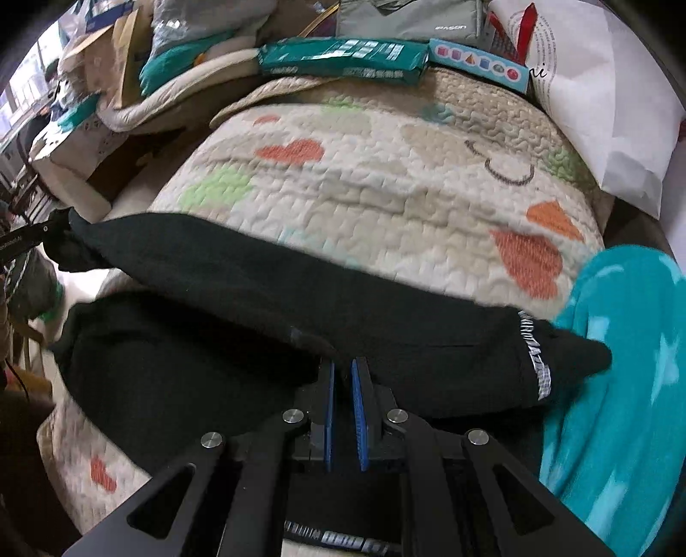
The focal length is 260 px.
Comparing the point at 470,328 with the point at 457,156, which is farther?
the point at 457,156

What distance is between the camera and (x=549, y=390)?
10.7 centimetres

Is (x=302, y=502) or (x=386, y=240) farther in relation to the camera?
(x=386, y=240)

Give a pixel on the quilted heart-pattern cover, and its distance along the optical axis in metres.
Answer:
[386, 180], 0.260 metres

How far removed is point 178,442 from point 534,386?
20.5 cm

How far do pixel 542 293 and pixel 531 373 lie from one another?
0.147 metres

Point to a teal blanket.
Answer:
(621, 386)

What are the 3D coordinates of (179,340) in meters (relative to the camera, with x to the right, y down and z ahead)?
(-0.107, 0.030, 0.152)

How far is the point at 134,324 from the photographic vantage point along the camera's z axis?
0.151 meters

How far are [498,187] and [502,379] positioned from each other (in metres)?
0.270

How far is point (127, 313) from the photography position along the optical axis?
6.11 inches

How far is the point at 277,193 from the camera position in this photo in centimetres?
28.2

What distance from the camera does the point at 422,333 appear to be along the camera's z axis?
0.465ft

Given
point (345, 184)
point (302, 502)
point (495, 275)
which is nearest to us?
point (302, 502)

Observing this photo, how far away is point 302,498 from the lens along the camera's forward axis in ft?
0.345

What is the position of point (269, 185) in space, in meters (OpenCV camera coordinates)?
(-0.083, -0.130, 0.286)

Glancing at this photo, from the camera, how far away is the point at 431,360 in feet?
0.425

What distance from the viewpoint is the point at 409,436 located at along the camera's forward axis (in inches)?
2.53

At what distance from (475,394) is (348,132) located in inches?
14.10
